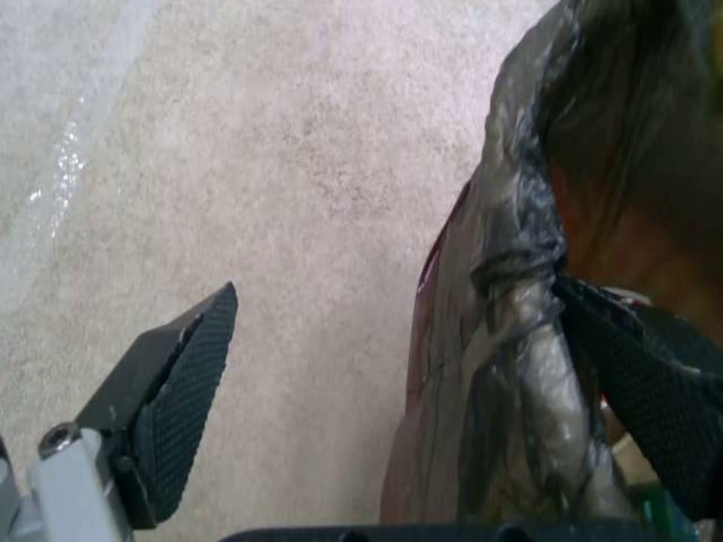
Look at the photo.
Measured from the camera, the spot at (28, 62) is forty-four centimetres away.
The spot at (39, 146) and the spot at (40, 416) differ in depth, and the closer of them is the spot at (40, 416).
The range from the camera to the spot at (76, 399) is thirty centimetres.
